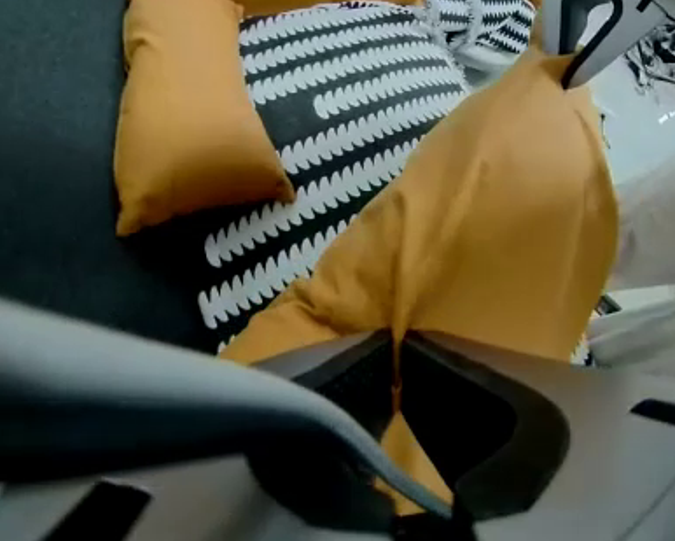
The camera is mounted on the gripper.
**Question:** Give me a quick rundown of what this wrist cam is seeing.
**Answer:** The gripper jaws at the bottom are pinching soft orange-yellow fabric, and another gripper-like tool touches it at the top right. Behind it is a black-and-white patterned textile, with a plump cushion lying on a dark grey surface at the left.

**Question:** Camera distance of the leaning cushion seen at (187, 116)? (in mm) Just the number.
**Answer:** 232

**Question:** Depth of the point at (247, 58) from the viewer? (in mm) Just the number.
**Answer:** 336

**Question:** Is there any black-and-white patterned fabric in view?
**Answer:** Yes, there's fabric with rows of white jagged stripes on black.

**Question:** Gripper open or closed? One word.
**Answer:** Closed

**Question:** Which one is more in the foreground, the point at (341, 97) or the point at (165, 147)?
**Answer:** point at (165, 147)

